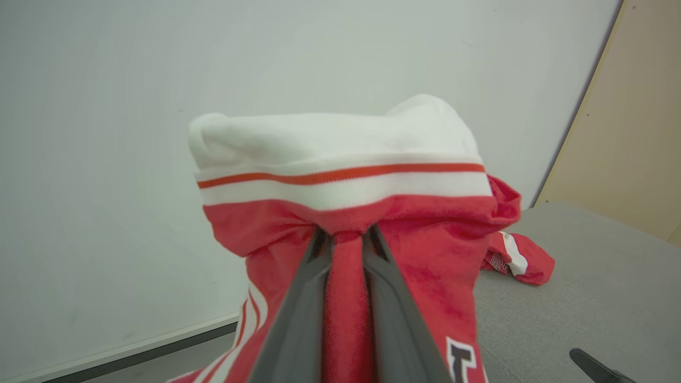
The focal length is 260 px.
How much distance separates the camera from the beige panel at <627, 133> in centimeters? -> 103.9
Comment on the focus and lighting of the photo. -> The lighting is soft and fairly even, while the gripper's fingers close to the camera look blurry.
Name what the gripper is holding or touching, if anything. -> A red and white garment
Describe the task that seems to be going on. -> The gripper seems to be picking up or handling a piece of clothing, perhaps to fold or move it.
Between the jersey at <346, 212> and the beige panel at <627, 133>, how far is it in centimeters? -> 157.0
